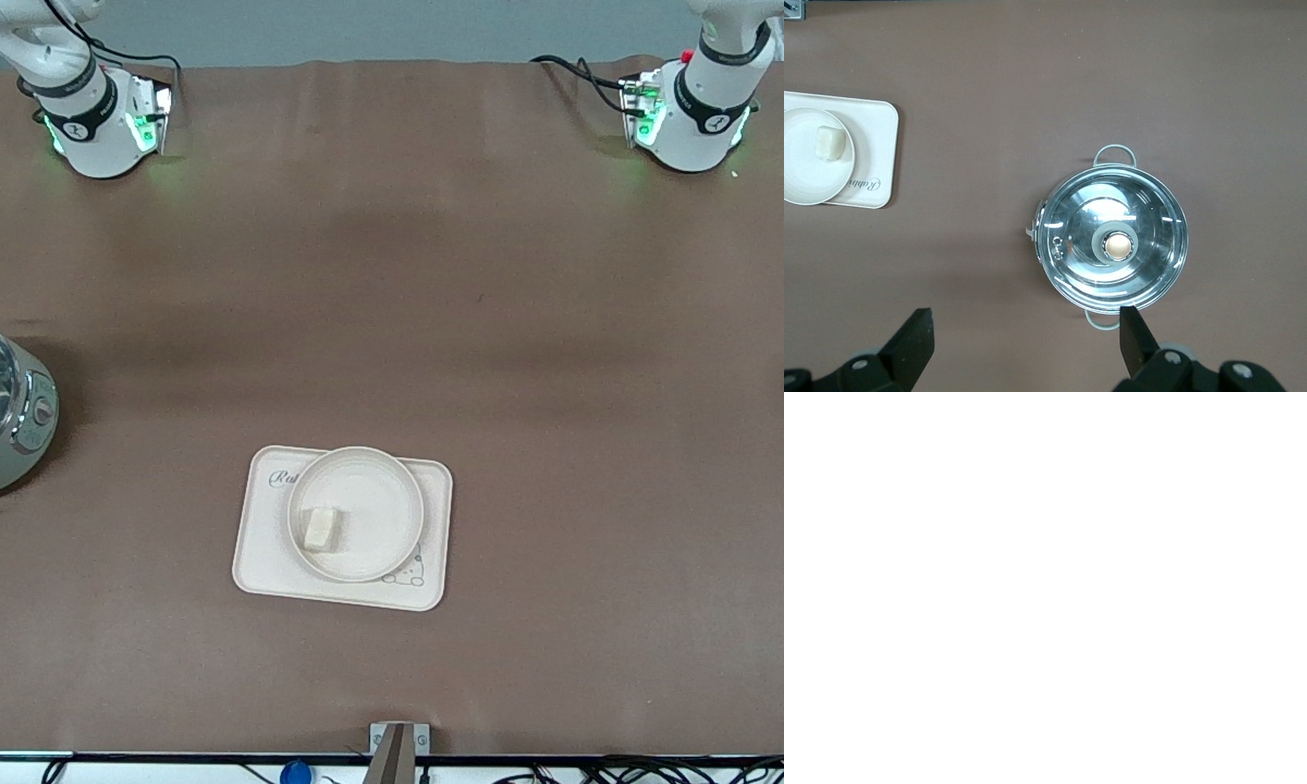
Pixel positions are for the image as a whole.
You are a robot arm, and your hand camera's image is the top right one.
- What distance separates the plate near (805,168) from the surface at (1152,248)? (in mm)
- 707 mm.
- What's the depth of the bun near (831,144) in this frame? (in mm)
- 640 mm.
- Is it the plate near (805,168) or the surface at (1126,245) that's closer to the camera?
- The surface at (1126,245).
